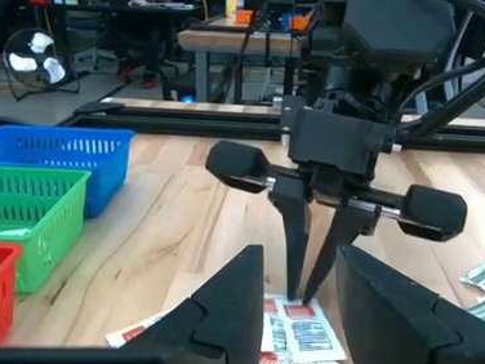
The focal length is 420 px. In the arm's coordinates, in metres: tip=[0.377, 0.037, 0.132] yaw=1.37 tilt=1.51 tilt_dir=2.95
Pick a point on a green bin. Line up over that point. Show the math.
Green bin: pixel (13, 204)
Spot straight below the gripper: below the image
Error right in the image ≈ -0.240 m
Error up in the image ≈ 0.245 m
Image right, in the arm's axes = (cos(yaw), sin(yaw)) = (cos(1.37), sin(1.37)) = (0.199, 0.980)
Image up, in the arm's axes = (-sin(yaw), cos(yaw)) = (-0.980, 0.199)
Move = error right · image right + error up · image up = -0.240 · (0.199, 0.980) + 0.245 · (-0.980, 0.199) = (-0.288, -0.186) m
New position = tip + move = (0.377, 0.037) + (-0.288, -0.186) = (0.089, -0.149) m
Distance to move = √((-0.288)² + (-0.186)²) = 0.343 m
Already lined up (within 0.02 m)? 0.343 ≥ 0.02, so no
